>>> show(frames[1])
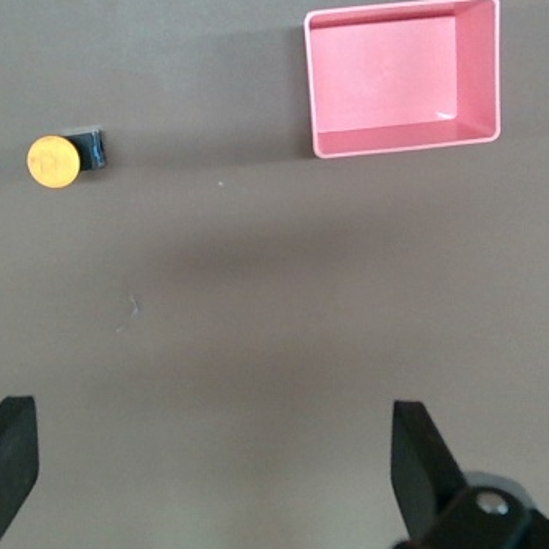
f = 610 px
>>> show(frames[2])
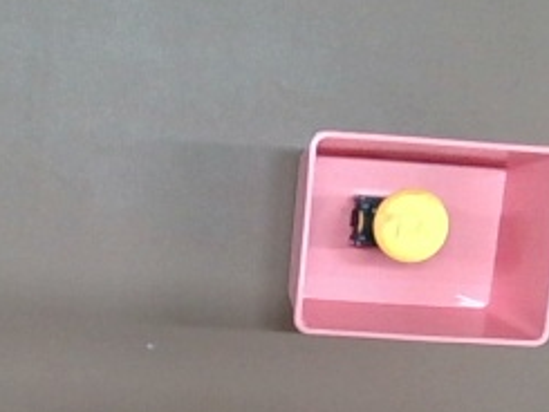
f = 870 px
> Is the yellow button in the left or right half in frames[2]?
right
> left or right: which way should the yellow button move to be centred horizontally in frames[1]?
right
